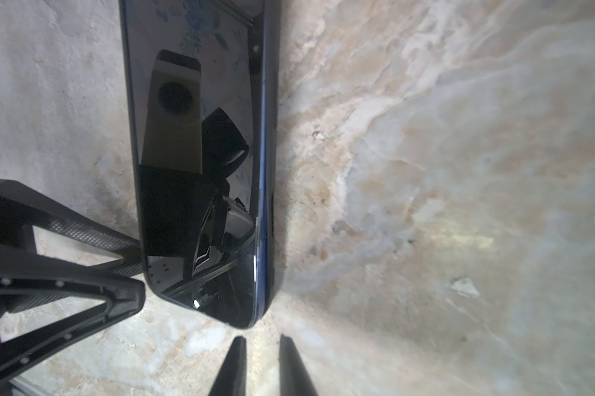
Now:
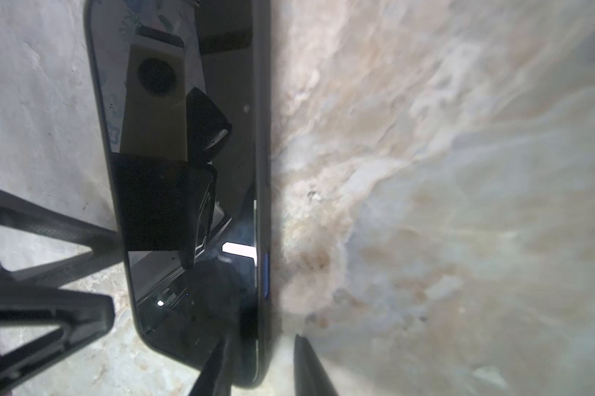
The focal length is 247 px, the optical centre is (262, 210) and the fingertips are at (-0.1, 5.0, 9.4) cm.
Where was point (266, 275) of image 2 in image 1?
[269, 223]
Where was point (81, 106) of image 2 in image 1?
[98, 61]
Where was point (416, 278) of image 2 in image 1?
[405, 204]
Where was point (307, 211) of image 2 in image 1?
[311, 150]
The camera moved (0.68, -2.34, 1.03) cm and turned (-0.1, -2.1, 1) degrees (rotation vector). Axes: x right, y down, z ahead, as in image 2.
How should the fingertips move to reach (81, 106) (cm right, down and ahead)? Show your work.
In image 1: (98, 61)
Lens distortion: small, but non-square pixels can throw off triangulation
Depth by eye: about 12.1 cm
Right of the camera: about -8.9 cm
Down from the camera: about -4.9 cm
From the fingertips = (right, down, depth) - fingertips = (-8.9, -4.9, 12.1) - (-0.1, 5.0, 9.4) = (-8.8, -9.9, 2.7) cm
Between the fingers? no
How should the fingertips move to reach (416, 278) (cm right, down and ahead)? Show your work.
In image 1: (405, 204)
Lens distortion: small
Corrected for the turn = (405, 204) rotated by (0.1, 2.1, -1) degrees = (417, 201)
Shift in y = 201 - 278 = -77 px
Pixels from centre = 201 - 210 = -9 px
Depth = (focal length * move down - pixels from centre * move ahead) / shift = (247 * (-2.34) - (-9) * 1.03) / (-77) = (-577.98 - (-9.27)) / (-77) = -568.71 / (-77) = 7.4 cm
Right of the camera = (x - centre x) * depth / focal length = (416 - 262) * 7.4 / 247 = 4.6 cm
Down from the camera = (y - centre y) * depth / focal length = (278 - 210) * 7.4 / 247 = 2.0 cm
From the fingertips = (right, down, depth) - fingertips = (4.6, 2.0, 7.4) - (-0.1, 5.0, 9.4) = (4.7, -3.0, -2.0) cm
Between the fingers? no
